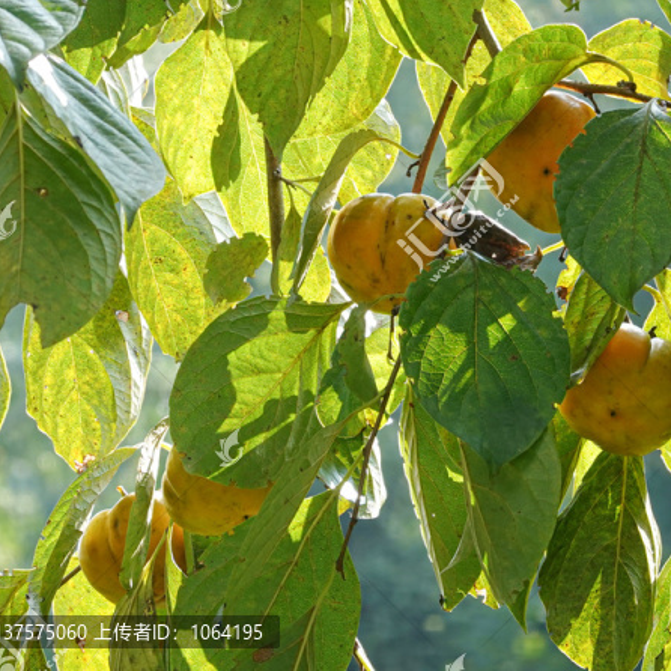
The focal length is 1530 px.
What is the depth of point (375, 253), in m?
0.75
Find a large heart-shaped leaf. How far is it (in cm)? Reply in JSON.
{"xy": [485, 354], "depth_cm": 66.3}
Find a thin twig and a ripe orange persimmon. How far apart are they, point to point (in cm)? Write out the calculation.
Thin twig: at (366, 461), depth ≈ 71.5 cm
Ripe orange persimmon: at (537, 157), depth ≈ 72.6 cm
Gap across the image ≈ 16.4 cm
Depth gap = 72.6 - 71.5 = 1.1 cm
Total distance = √(gap across the image² + depth gap²) = √(16.4² + 1.1²) = 16.4 cm
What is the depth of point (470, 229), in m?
0.73
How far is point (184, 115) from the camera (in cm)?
88.1
